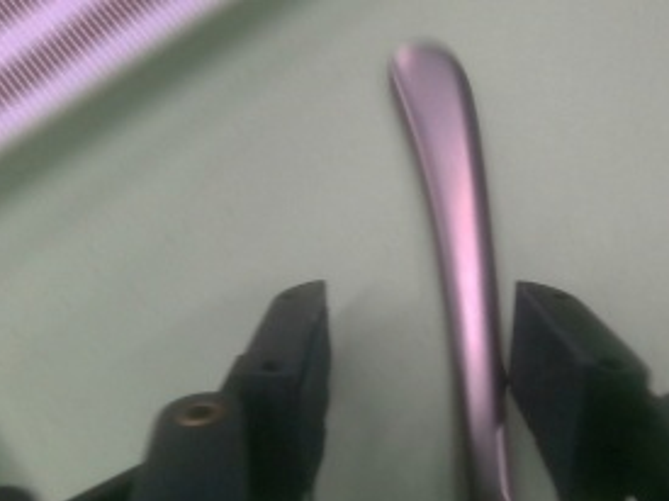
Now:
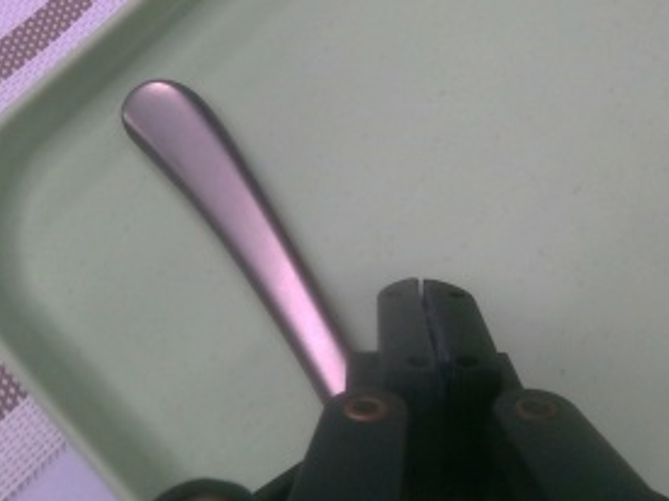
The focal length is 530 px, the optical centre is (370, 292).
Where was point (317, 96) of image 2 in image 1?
[282, 189]
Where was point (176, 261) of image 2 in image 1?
[113, 344]
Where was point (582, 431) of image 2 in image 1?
on the gripper
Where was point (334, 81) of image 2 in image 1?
[302, 176]
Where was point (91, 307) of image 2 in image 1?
[17, 382]
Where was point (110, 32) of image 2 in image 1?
[79, 101]
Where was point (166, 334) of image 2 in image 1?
[91, 420]
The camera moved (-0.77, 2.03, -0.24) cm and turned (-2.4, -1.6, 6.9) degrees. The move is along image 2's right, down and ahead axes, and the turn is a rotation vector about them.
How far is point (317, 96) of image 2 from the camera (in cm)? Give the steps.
Same point in image 1: (282, 189)
Lens distortion: small
Corrected for the turn = (282, 189) rotated by (2.4, 1.6, -6.9) degrees = (283, 177)
Shift in y = 177 - 96 = 81 px
Pixels from centre = 177 - 292 = -115 px
Depth = (focal length · move down - pixels from centre · move ahead) / shift = (530 · 2.03 - (-115) · (-0.24)) / 81 = (1075.9 - 27.6) / 81 = 1048.3 / 81 = 12.9 cm
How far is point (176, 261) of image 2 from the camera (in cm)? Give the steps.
Same point in image 1: (113, 344)
Lens distortion: small
Corrected for the turn = (113, 344) rotated by (2.4, 1.6, -6.9) degrees = (139, 350)
Shift in y = 350 - 261 = 89 px
Pixels from centre = 350 - 292 = 58 px
Depth = (focal length · move down - pixels from centre · move ahead) / shift = (530 · 2.03 - 58 · (-0.24)) / 89 = (1075.9 - (-13.92)) / 89 = 1089.82 / 89 = 12.2 cm
